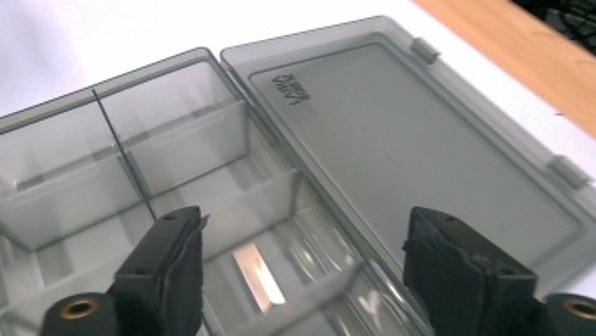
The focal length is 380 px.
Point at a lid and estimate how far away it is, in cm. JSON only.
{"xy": [404, 144], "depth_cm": 22.7}
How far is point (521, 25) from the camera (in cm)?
31.4
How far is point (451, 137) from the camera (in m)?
0.230
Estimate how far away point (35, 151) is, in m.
0.201
